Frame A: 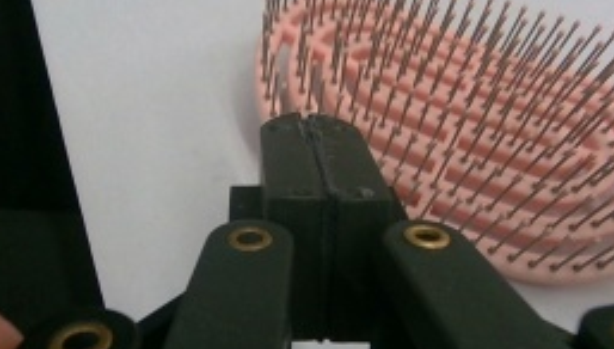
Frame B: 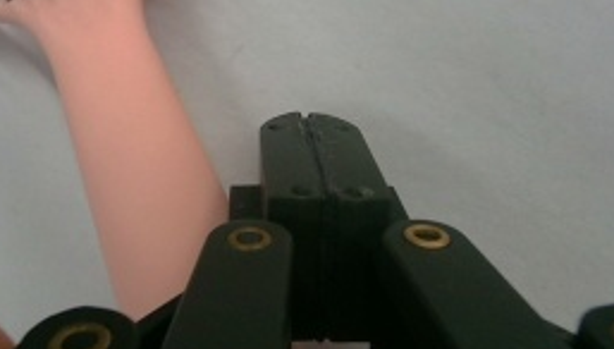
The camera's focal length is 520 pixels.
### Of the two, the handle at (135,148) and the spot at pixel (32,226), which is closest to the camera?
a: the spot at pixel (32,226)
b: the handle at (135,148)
b: the handle at (135,148)

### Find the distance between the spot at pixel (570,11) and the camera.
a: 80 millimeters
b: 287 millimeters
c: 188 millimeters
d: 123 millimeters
d: 123 millimeters

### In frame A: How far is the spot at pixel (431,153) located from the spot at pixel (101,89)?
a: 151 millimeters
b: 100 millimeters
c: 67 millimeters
b: 100 millimeters

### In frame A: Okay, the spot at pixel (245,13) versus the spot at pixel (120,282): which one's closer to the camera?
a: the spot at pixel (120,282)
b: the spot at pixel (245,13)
a: the spot at pixel (120,282)

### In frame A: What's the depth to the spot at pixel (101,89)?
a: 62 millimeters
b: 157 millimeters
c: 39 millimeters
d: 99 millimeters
b: 157 millimeters

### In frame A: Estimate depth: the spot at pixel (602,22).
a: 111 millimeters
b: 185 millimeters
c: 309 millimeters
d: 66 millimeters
b: 185 millimeters

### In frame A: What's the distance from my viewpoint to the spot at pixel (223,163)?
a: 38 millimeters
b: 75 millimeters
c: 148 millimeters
c: 148 millimeters

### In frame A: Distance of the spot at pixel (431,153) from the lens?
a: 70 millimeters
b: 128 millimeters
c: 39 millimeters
b: 128 millimeters

